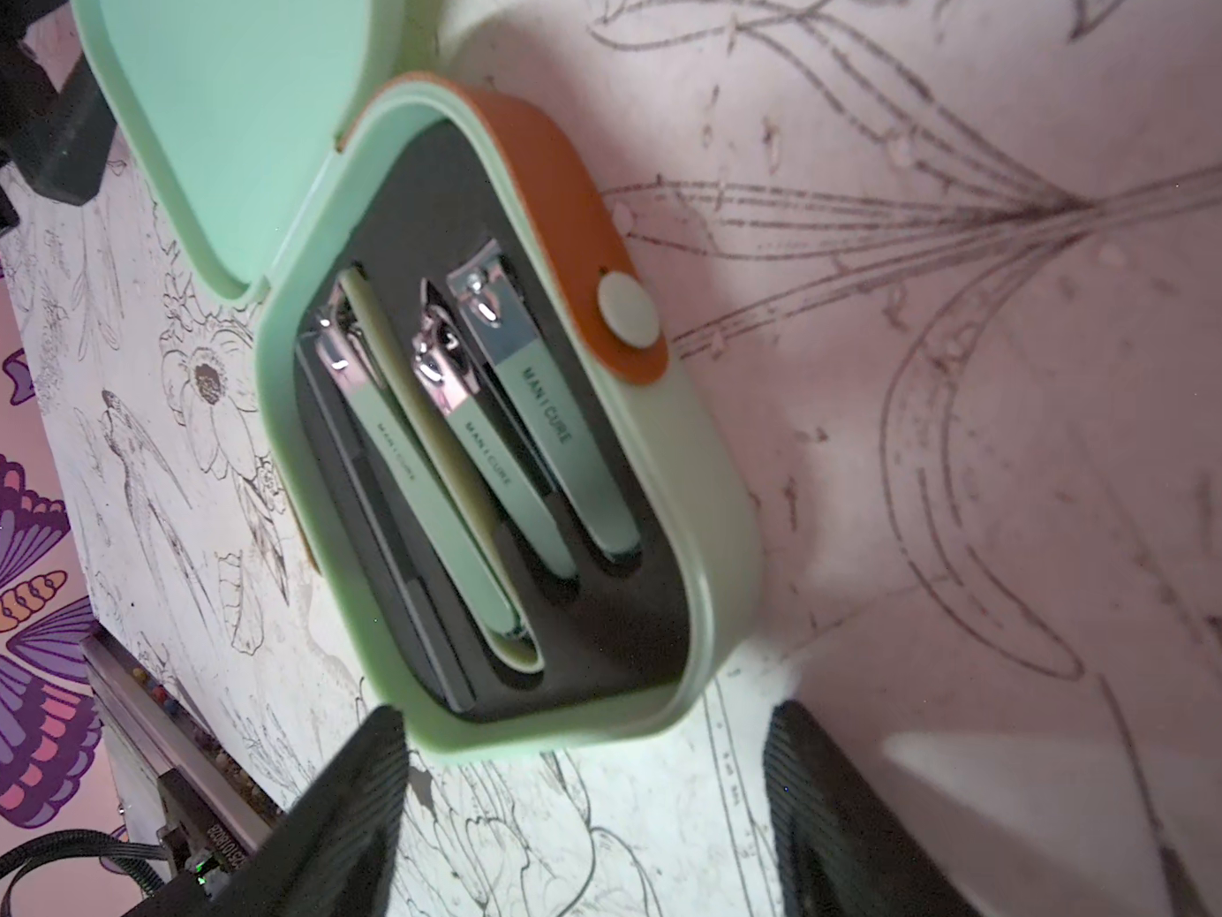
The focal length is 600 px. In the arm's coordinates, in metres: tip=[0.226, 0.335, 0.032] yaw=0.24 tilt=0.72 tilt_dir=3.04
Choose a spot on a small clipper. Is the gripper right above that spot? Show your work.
Small clipper: at (490, 304)
Spot straight below the gripper: (615, 715)
Gap right in the picture: about -0.028 m
Gap up in the picture: about 0.062 m
Picture right, in the arm's axes = (cos(yaw), sin(yaw)) = (cos(0.24), sin(0.24)) = (0.971, 0.238)
Picture up, in the arm's axes = (-sin(yaw), cos(yaw)) = (-0.238, 0.971)
Move = gap right * picture right + gap up * picture up = -0.028 * (0.971, 0.238) + 0.062 * (-0.238, 0.971) = (-0.042, 0.054) m
Goal = tip + move = (0.226, 0.335) + (-0.042, 0.054) = (0.184, 0.389) m
Length of the move = sqrt((-0.042)^2 + 0.054^2) = 0.068 m
Lined up (within 0.02 m)? 0.068 >= 0.02, so no
